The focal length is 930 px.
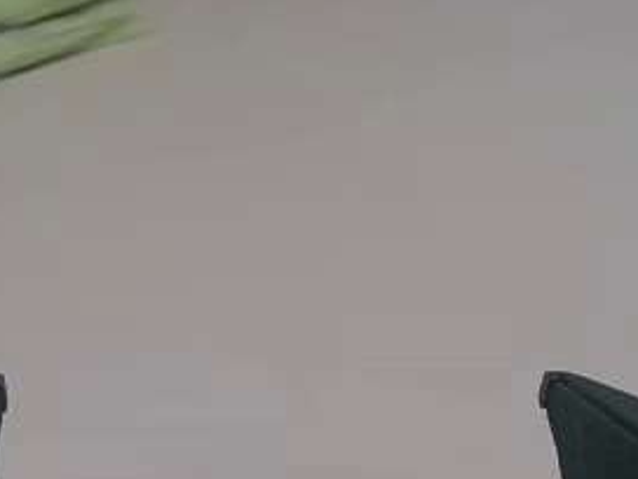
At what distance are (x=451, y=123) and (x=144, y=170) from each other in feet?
0.417

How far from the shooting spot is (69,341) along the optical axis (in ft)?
0.942

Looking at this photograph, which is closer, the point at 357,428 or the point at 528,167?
the point at 357,428

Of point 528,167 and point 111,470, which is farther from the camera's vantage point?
point 528,167

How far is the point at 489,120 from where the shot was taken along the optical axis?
39.5 cm

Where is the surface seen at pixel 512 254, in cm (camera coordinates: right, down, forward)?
(6.4, 0.6, 32.3)

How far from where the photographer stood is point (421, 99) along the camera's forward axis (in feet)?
1.355

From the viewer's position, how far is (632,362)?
273mm

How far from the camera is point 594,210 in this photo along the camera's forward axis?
13.38 inches

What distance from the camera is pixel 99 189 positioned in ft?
1.201

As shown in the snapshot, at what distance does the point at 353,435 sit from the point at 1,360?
0.369ft

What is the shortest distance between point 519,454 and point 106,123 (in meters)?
0.244

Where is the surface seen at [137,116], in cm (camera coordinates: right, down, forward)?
(-8.2, -5.5, 41.3)

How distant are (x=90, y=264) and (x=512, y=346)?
0.146 m

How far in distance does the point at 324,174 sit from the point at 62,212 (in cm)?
10.3

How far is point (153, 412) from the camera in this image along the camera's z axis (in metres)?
0.264

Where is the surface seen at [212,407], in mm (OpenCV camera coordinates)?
(-31, 49, 266)

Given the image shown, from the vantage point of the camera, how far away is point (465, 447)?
254mm

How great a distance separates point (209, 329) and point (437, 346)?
7.1cm

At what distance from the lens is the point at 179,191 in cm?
36.2
